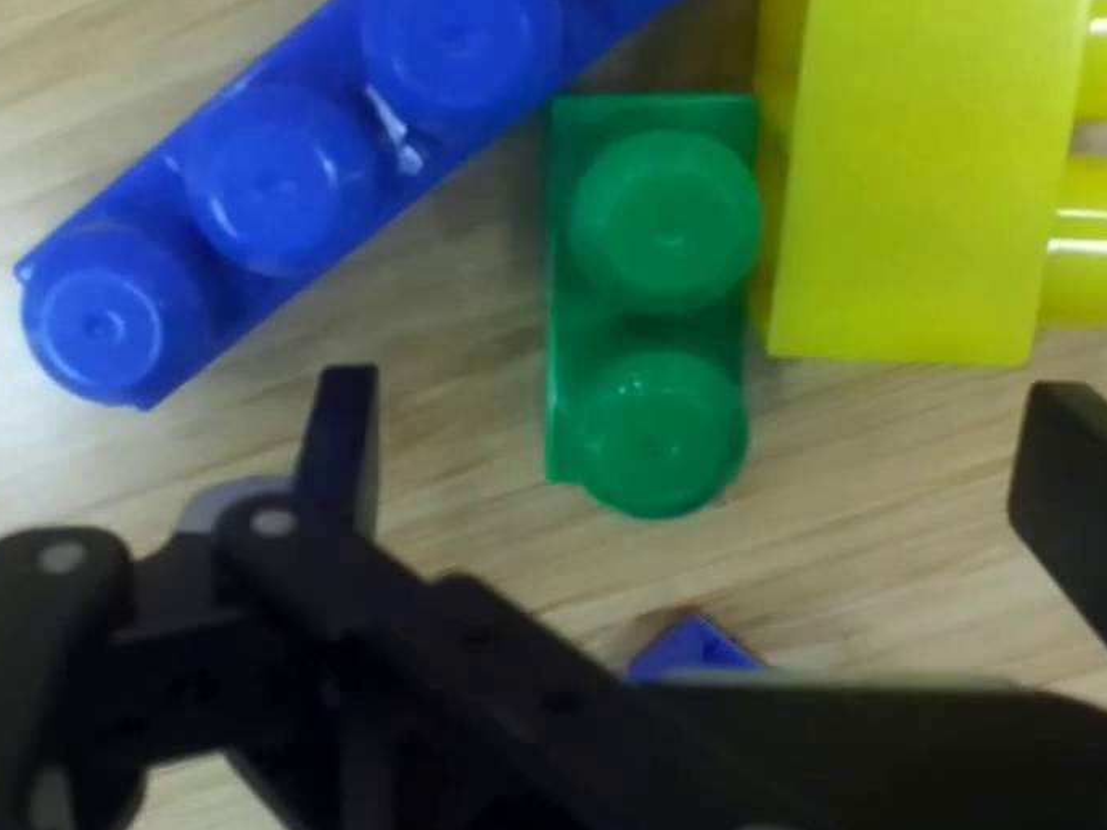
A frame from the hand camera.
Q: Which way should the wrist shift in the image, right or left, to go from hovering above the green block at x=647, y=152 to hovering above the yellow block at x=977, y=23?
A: Right
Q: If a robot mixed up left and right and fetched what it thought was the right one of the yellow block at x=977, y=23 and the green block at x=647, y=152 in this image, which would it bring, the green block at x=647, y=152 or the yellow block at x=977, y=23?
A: The green block
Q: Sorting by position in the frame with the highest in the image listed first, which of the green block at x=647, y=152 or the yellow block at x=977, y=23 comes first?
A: The yellow block
